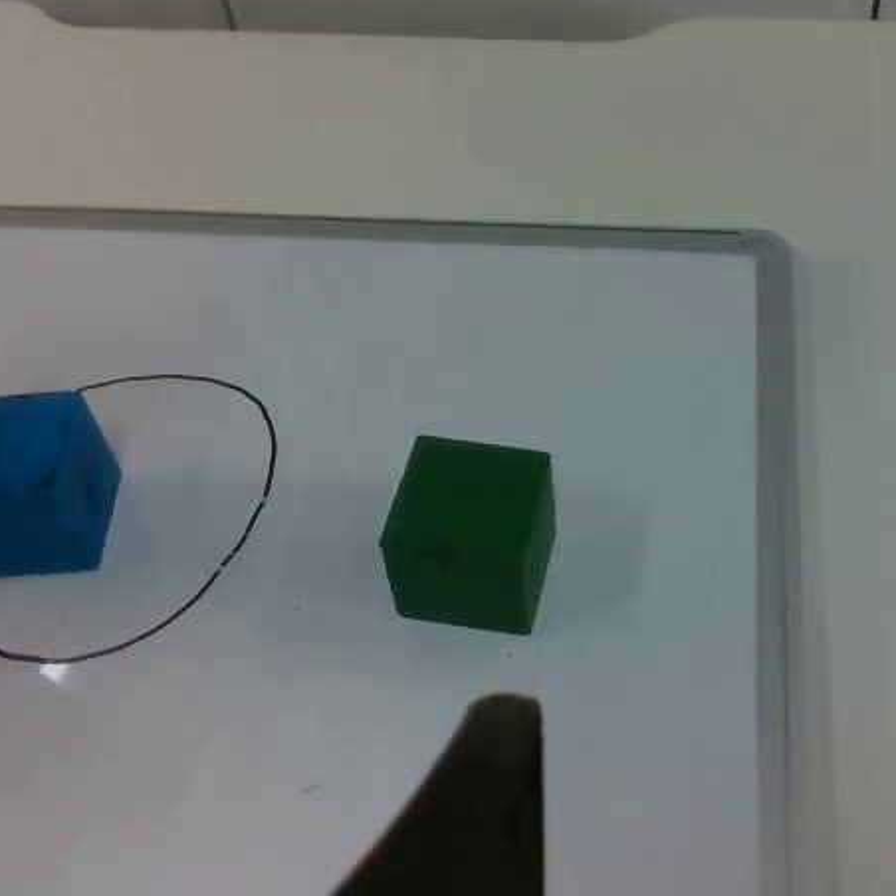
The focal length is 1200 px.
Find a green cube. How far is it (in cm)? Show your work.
Position in the image: (468, 530)
Edge pixels: (455, 622), (481, 444)
Apparent size = sqrt((481 - 455)^2 + (622 - 444)^2) = 180 px
Physical size: about 6.4 cm
Depth = focal length * physical size / apparent size = 1200 * 6.4 / 180 = 42.7 cm
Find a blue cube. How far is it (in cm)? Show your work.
Position in the image: (36, 458)
Edge pixels: (40, 393), (40, 573)
Apparent size = 573 - 393 = 180 px
Physical size: about 6.7 cm
Depth = focal length * physical size / apparent size = 1200 * 6.7 / 180 = 44.7 cm
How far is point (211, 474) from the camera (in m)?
0.486
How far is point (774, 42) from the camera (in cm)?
69.7
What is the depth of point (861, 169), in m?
0.613
